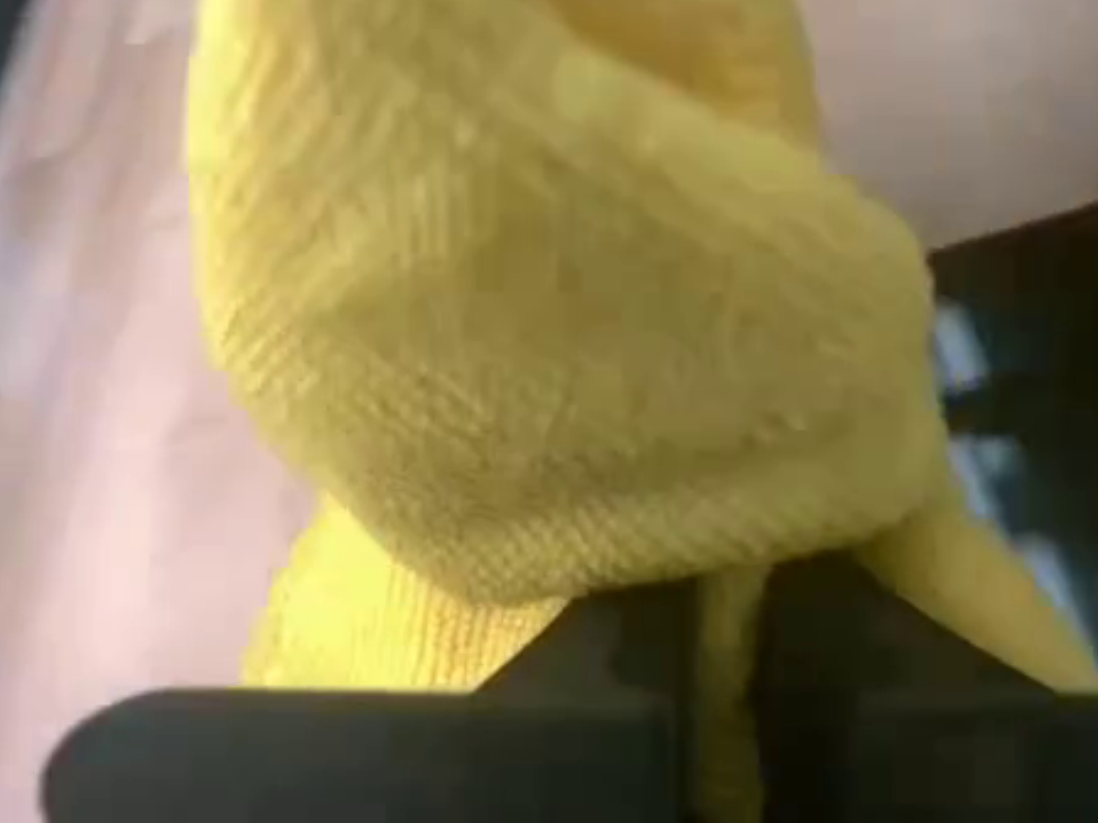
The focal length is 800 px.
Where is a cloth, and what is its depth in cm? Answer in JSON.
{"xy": [693, 541], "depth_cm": 8.4}
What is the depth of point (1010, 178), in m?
0.116
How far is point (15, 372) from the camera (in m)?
0.185
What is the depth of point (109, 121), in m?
0.216
